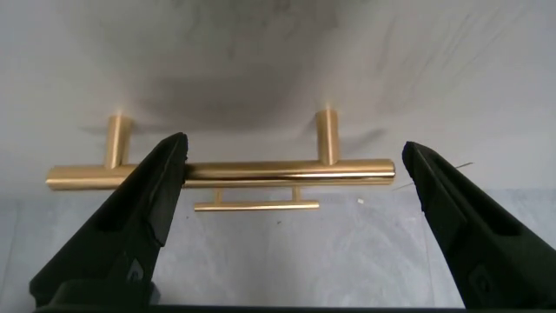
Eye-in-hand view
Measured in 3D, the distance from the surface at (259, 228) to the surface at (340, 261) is 6 inches.
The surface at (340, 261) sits 20 inches from the camera.
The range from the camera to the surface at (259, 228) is 20 inches.
